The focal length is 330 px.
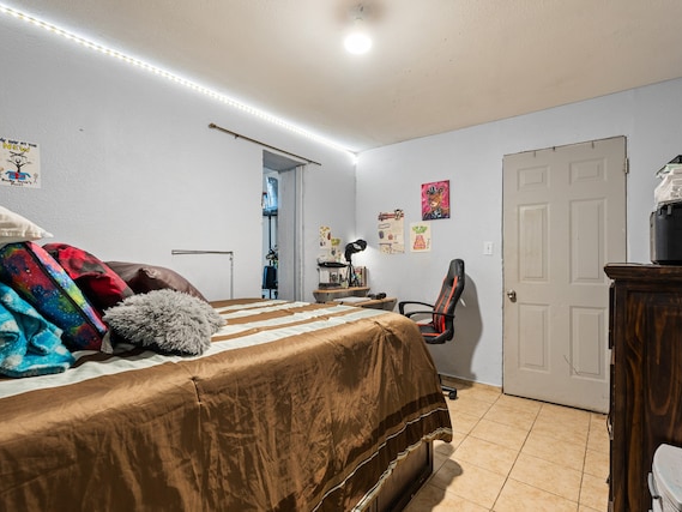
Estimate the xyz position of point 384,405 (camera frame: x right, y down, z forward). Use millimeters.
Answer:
(192, 662, 1472)

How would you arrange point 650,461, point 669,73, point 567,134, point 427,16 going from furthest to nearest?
point 567,134 > point 669,73 > point 427,16 > point 650,461

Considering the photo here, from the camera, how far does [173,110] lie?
2428mm

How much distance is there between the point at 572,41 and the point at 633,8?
0.30 metres

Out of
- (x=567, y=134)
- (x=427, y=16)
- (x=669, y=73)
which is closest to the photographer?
(x=427, y=16)

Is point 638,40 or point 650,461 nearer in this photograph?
point 650,461

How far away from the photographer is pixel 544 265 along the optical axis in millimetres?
2877

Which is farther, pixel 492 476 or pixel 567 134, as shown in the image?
pixel 567 134

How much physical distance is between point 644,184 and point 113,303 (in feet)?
11.2

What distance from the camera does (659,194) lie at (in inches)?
45.0

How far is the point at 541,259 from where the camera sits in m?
2.90

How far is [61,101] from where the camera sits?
1934 millimetres

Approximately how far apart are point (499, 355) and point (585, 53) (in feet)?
7.96

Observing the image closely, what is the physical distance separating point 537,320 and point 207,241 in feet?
9.40

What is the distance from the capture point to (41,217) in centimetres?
184

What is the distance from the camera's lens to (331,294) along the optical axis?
3.50 meters

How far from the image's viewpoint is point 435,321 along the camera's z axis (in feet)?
10.3

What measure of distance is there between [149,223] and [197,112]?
0.95 metres

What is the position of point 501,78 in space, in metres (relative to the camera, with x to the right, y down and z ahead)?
(1.16, -1.28, 2.40)

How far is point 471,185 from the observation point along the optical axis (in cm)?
326

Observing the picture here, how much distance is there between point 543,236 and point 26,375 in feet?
10.8

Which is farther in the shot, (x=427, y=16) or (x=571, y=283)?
(x=571, y=283)

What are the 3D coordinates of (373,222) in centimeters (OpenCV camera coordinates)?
(39, -40, 395)
